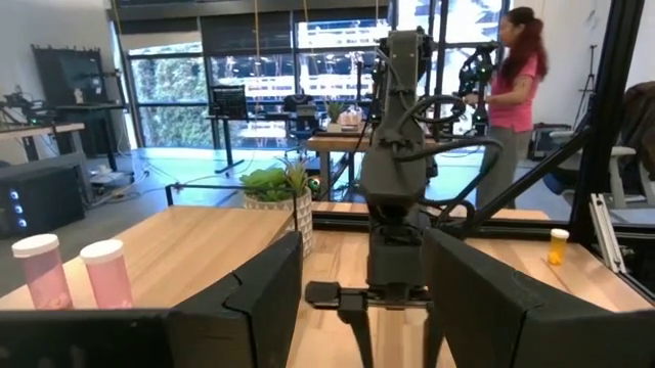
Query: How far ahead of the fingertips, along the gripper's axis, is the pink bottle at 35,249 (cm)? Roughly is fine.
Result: 12
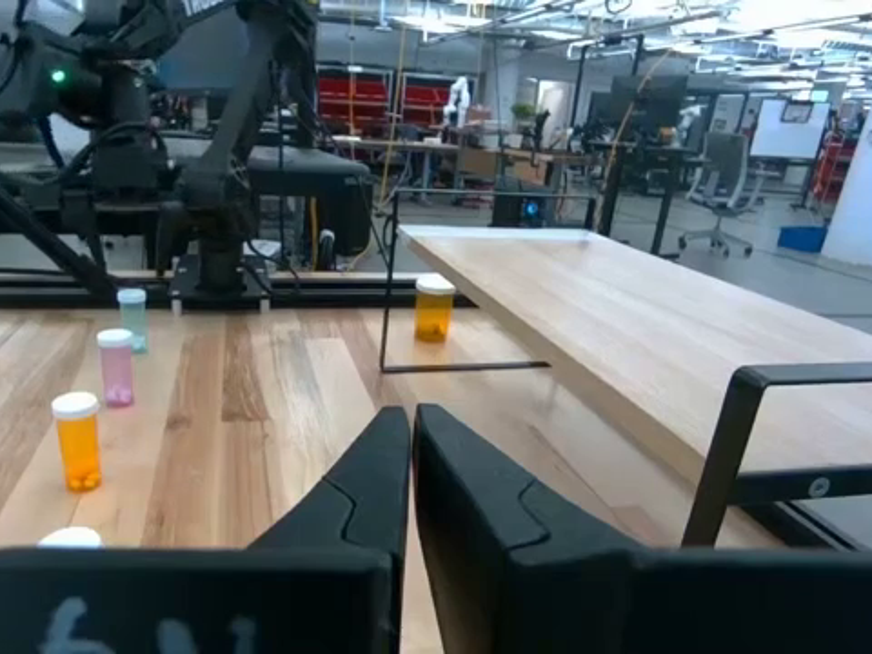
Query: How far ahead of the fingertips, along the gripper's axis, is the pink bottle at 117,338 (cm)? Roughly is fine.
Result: 34
